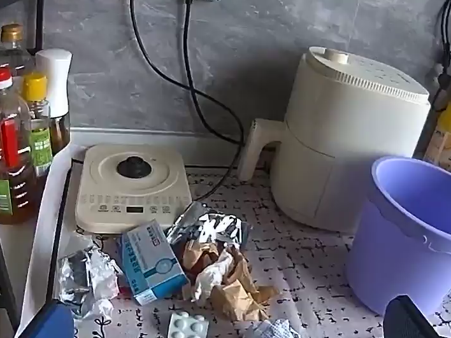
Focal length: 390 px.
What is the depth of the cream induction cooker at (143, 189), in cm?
60.1
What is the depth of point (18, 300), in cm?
40.5
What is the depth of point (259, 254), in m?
0.55
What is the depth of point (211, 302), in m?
0.43
